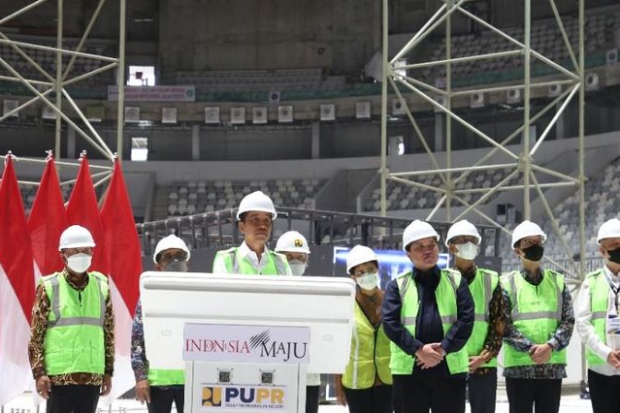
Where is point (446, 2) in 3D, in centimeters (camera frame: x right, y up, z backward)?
(271, 404, -2304)

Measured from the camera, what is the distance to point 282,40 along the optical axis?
1608 inches

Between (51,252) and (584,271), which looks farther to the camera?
(584,271)

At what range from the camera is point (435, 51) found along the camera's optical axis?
130ft

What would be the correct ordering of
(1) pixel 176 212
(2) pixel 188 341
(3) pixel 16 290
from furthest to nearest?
(1) pixel 176 212, (3) pixel 16 290, (2) pixel 188 341

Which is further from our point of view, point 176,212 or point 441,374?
point 176,212

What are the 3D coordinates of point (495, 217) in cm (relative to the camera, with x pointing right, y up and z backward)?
(553, -34, -3443)

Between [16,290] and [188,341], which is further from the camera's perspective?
[16,290]

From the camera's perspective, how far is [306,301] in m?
5.04

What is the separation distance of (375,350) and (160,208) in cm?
3154

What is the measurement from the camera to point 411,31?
39866mm

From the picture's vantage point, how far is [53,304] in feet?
22.7

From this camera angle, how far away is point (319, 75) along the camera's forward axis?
133ft

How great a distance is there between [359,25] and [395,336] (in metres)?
34.7

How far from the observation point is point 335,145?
1626 inches

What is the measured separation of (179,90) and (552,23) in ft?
41.7

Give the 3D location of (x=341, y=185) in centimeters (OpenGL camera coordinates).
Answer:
(105, 70, -3890)

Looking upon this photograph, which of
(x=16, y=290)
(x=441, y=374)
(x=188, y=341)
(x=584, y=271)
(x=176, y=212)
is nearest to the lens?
(x=188, y=341)

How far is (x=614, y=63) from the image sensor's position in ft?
113

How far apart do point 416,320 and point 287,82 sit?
34.8m

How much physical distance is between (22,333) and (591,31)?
101 ft

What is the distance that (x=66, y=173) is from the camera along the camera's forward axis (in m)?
39.2

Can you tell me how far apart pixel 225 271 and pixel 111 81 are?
34.9 meters
